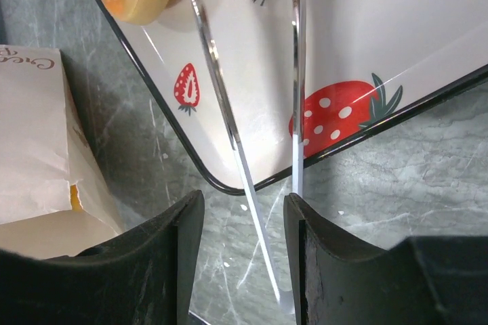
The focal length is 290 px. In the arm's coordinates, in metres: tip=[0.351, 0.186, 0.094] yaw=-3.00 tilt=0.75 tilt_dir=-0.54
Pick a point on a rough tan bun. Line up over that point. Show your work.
Rough tan bun: pixel (143, 15)
Spot straight below the gripper: (313, 150)
Error right in the image ~ -0.138 m
Error up in the image ~ 0.089 m
Image right, in the arm's axes = (cos(yaw), sin(yaw)) = (cos(-3.00), sin(-3.00)) = (-0.990, -0.141)
Image up, in the arm's axes = (-sin(yaw), cos(yaw)) = (0.141, -0.990)
Move = error right * image right + error up * image up = -0.138 * (-0.990, -0.141) + 0.089 * (0.141, -0.990) = (0.149, -0.069) m
New position = tip + move = (0.351, 0.186) + (0.149, -0.069) = (0.500, 0.117) m
Distance to move = sqrt(0.149**2 + (-0.069)**2) = 0.164 m
Lined up before moving (within 0.02 m)? 0.164 >= 0.02, so no
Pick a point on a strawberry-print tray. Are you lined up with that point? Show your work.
Strawberry-print tray: pixel (400, 52)
Spot straight below the gripper: (313, 150)
Error right in the image ~ 0.045 m
Error up in the image ~ 0.066 m
Image right, in the arm's axes = (cos(yaw), sin(yaw)) = (cos(-3.00), sin(-3.00)) = (-0.990, -0.141)
Image up, in the arm's axes = (-sin(yaw), cos(yaw)) = (0.141, -0.990)
Move = error right * image right + error up * image up = 0.045 * (-0.990, -0.141) + 0.066 * (0.141, -0.990) = (-0.035, -0.072) m
New position = tip + move = (0.351, 0.186) + (-0.035, -0.072) = (0.316, 0.114) m
Distance to move = sqrt((-0.035)**2 + (-0.072)**2) = 0.080 m
Lined up (within 0.02 m)? 0.080 >= 0.02, so no
